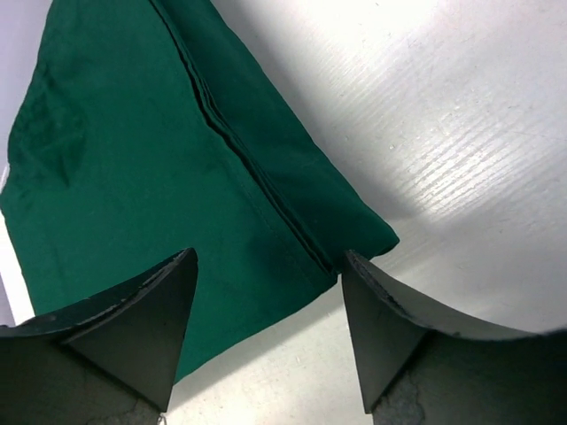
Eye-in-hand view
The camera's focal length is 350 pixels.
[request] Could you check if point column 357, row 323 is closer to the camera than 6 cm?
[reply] no
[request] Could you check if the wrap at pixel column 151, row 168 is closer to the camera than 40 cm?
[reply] yes
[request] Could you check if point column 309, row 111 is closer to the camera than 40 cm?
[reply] yes
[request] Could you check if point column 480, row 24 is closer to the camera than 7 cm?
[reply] no
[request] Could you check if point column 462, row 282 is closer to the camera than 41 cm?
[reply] yes
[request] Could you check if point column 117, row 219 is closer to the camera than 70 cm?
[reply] yes
